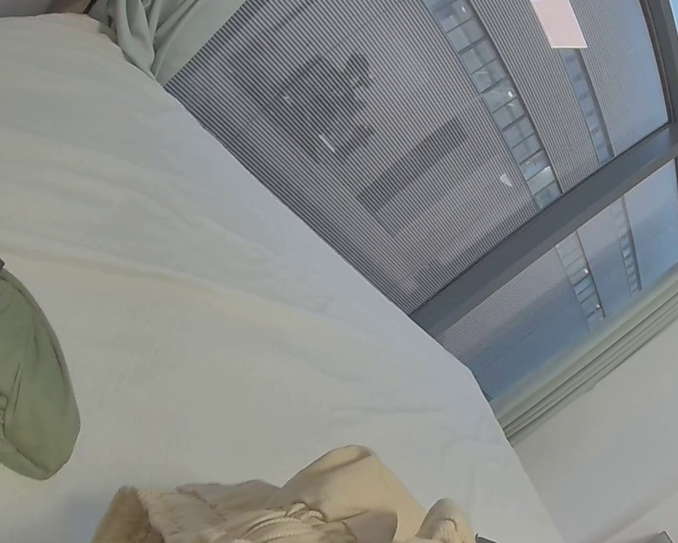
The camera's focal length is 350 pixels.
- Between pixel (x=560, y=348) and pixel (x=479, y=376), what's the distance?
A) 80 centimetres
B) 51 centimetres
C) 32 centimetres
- B
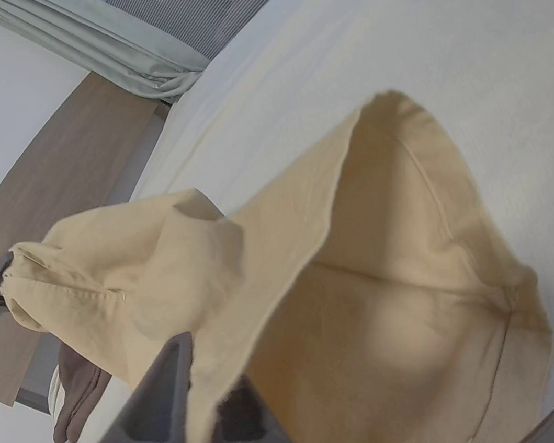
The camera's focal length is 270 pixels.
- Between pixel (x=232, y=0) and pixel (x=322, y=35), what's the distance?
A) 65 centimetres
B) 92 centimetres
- B
